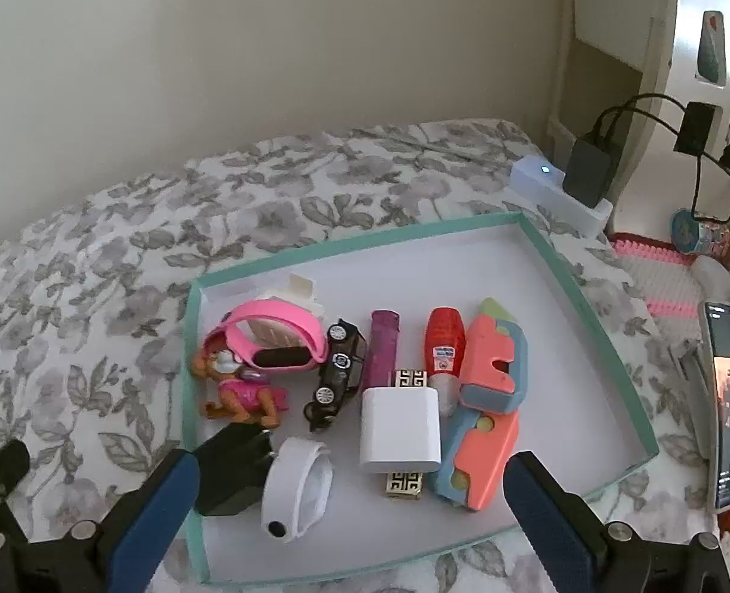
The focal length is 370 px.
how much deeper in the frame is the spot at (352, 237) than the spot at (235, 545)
By about 118 millimeters.

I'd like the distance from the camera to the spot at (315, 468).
That's 190 millimeters.

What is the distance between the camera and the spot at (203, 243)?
It's about 354 millimeters away.

